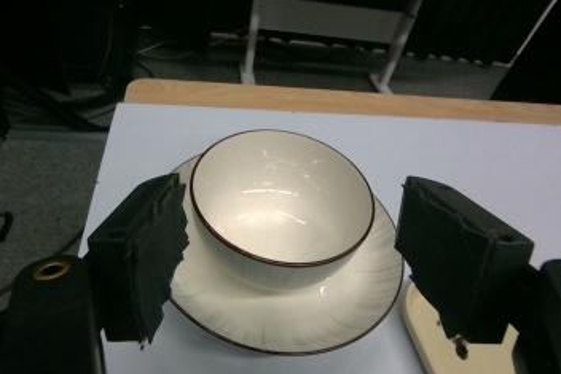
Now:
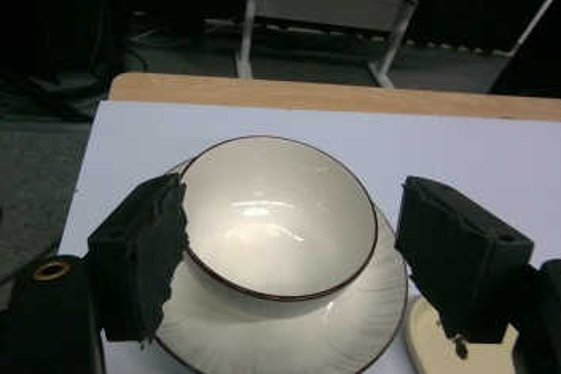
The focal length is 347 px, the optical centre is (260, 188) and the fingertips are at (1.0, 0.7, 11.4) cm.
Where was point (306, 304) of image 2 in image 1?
[310, 271]
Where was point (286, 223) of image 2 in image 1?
[291, 209]
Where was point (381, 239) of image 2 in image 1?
[379, 225]
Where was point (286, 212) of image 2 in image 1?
[291, 200]
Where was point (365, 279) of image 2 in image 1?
[364, 261]
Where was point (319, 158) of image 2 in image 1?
[321, 149]
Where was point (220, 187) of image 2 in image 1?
[231, 176]
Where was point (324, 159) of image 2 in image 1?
[326, 151]
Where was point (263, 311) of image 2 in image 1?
[272, 279]
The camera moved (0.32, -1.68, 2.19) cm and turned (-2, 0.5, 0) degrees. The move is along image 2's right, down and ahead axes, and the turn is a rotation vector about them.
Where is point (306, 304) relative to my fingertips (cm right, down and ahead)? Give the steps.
Same point in image 1: (310, 271)
Lens distortion: small
Without the rotation = (310, 271) rotated by (2, -0.5, 0) degrees = (307, 258)
Shift in y = 258 - 304 = -46 px
Pixels from centre = 258 - 188 = 70 px
Depth = (focal length × move down - pixels from centre × move ahead) / shift = (347 × (-1.68) - 70 × 2.19) / (-46) = (-582.96 - 153.3) / (-46) = -736.26 / (-46) = 16.0 cm
Right of the camera = (x - centre x) × depth / focal length = (306 - 260) × 16.0 / 347 = 2.1 cm
Down from the camera = (y - centre y) × depth / focal length = (304 - 188) × 16.0 / 347 = 5.3 cm
Offset = (right, down, depth) - fingertips = (2.1, 5.3, 16.0) - (1.0, 0.7, 11.4) = (1.1, 4.6, 4.6) cm
Between the fingers? no
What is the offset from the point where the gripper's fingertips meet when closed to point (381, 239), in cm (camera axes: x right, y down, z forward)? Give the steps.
Same point in image 1: (379, 225)
Lens distortion: small
Without the rotation = (379, 225) rotated by (2, -0.5, 0) degrees = (375, 213)
Shift in y = 213 - 239 = -26 px
Pixels from centre = 213 - 188 = 25 px
Depth = (focal length × move down - pixels from centre × move ahead) / shift = (347 × (-1.68) - 25 × 2.19) / (-26) = (-582.96 - 54.75) / (-26) = -637.71 / (-26) = 24.5 cm
Right of the camera = (x - centre x) × depth / focal length = (381 - 260) × 24.5 / 347 = 8.5 cm
Down from the camera = (y - centre y) × depth / focal length = (239 - 188) × 24.5 / 347 = 3.6 cm
Offset = (right, down, depth) - fingertips = (8.5, 3.6, 24.5) - (1.0, 0.7, 11.4) = (7.5, 2.9, 13.1) cm
Between the fingers? no
